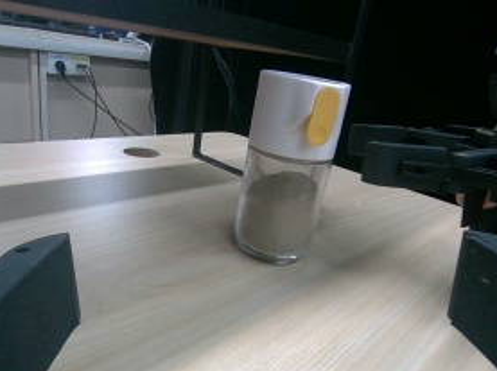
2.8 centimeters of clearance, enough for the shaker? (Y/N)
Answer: N
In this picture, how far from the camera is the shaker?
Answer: 29 centimeters
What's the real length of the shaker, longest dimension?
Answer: 14 centimeters
